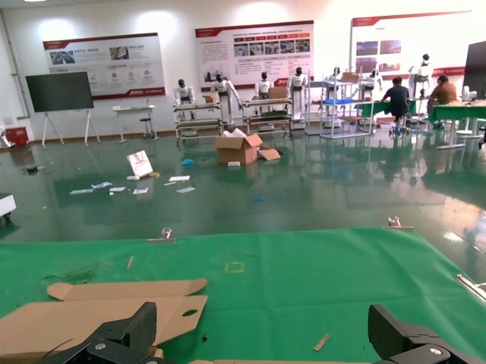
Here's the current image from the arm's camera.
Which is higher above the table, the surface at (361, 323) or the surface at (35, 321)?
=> the surface at (35, 321)
